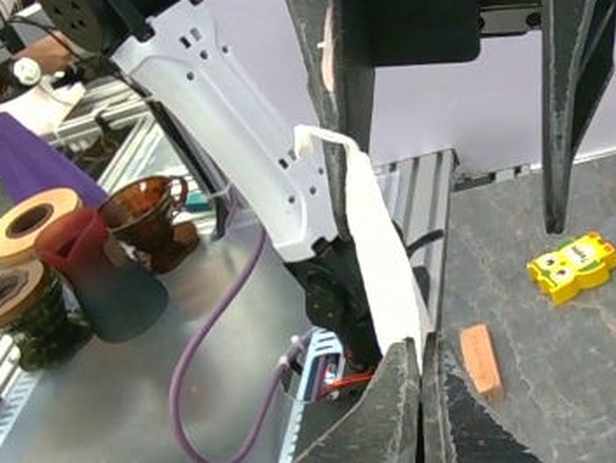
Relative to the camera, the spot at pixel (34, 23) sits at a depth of 82.8 cm.
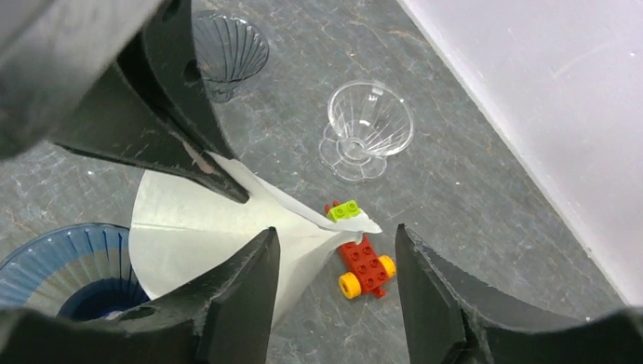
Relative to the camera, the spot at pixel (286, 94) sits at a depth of 55.9 cm.
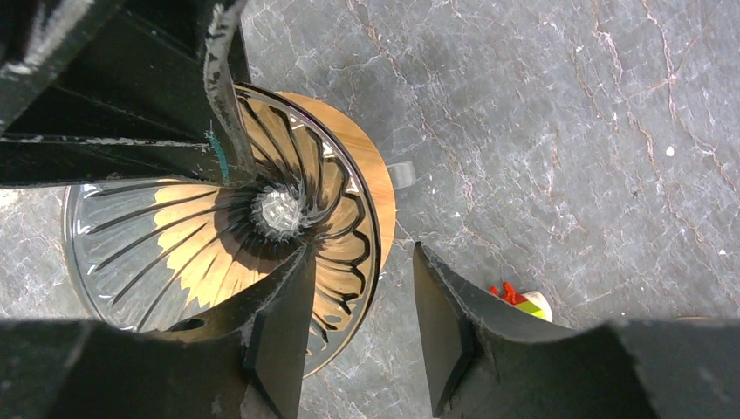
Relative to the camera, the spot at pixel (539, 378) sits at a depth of 4.9 cm.
